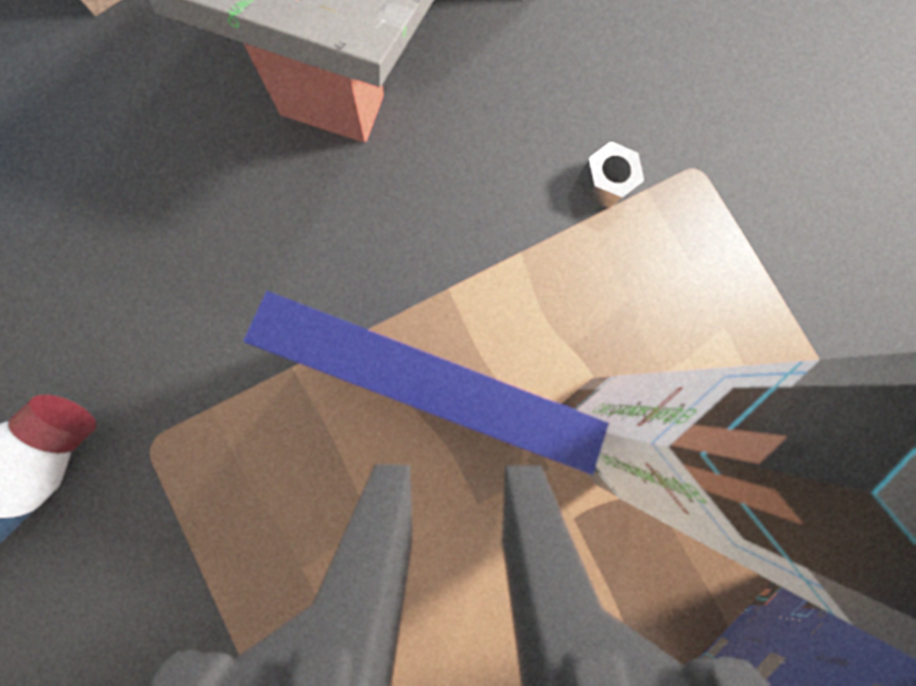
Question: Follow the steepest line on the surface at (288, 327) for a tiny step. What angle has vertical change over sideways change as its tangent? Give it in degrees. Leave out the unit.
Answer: 0

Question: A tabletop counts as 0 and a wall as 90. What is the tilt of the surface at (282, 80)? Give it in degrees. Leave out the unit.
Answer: 90

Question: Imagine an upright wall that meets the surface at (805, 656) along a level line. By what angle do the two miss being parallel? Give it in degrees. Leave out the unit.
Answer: 32

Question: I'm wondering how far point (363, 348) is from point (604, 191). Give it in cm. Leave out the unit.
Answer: 19.4

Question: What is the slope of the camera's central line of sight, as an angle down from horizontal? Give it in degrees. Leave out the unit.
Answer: 81

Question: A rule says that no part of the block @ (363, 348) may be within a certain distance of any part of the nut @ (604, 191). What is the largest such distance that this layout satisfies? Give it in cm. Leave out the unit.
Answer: 14.5

